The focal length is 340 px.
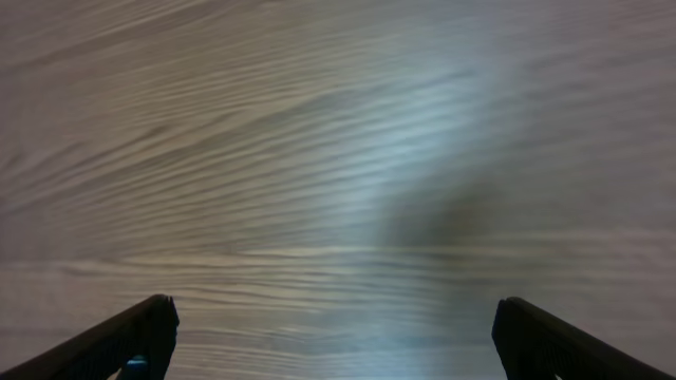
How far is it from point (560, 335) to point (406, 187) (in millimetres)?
187

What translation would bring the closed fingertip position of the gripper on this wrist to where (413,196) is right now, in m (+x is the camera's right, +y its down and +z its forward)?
(0.058, -0.029, 0.158)

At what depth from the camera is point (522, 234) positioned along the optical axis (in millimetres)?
235

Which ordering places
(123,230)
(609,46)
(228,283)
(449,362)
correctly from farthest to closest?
(123,230) > (228,283) > (449,362) > (609,46)

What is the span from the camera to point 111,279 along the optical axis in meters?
0.337

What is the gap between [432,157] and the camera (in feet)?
0.811

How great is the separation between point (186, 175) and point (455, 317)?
0.824 feet

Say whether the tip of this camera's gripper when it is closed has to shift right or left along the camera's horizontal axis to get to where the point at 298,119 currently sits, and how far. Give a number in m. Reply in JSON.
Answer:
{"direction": "left", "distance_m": 0.029}

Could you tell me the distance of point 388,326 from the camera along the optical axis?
0.872ft

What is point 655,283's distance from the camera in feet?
0.710

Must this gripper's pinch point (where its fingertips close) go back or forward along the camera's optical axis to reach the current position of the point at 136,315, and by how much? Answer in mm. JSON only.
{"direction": "back", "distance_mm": 17}

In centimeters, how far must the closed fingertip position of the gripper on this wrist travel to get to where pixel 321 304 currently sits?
19.4

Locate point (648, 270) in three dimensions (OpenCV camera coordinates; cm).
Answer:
(20.0, 5.3, 21.7)

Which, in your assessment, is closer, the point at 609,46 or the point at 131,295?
the point at 609,46

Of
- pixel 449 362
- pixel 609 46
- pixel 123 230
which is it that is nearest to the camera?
pixel 609 46

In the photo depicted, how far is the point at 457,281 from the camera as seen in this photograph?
9.81 inches

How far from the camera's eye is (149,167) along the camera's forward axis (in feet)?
1.034

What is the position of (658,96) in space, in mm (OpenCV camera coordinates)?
(199, -57, 209)

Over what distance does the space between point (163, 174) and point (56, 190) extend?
13.6 cm

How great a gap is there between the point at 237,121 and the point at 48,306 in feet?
0.988

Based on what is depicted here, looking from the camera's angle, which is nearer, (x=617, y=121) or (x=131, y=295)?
(x=617, y=121)

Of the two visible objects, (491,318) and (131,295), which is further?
(131,295)

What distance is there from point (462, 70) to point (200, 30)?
0.217 m

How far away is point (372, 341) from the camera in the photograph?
0.886ft

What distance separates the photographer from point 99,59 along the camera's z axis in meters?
0.321

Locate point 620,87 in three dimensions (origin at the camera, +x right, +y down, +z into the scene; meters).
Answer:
(0.180, -0.064, 0.213)

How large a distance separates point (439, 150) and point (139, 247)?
28.6 centimetres
